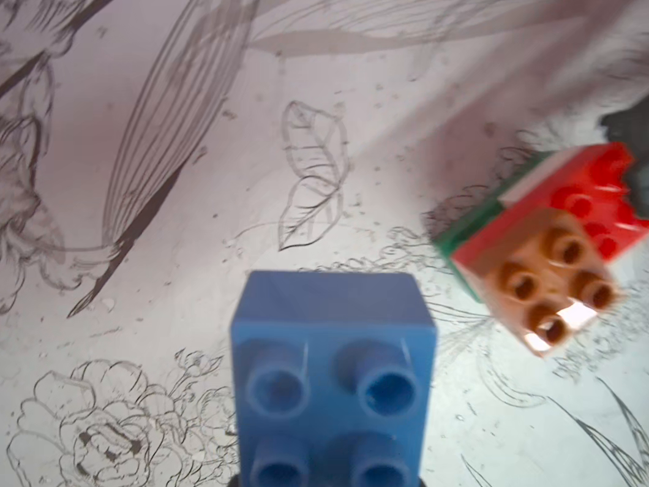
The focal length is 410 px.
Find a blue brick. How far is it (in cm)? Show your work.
Pixel: (331, 448)
Opposite edges: (238, 449), (421, 450)
Apparent size = √((421 − 238)² + (450 − 449)²) = 183 px
Real size ≈ 3.0 cm
Distance from the camera = focal length × real size / apparent size = 410 × 3.0 / 183 = 6.7 cm
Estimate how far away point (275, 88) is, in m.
0.192
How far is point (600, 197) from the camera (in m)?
0.138
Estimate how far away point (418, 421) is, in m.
0.065
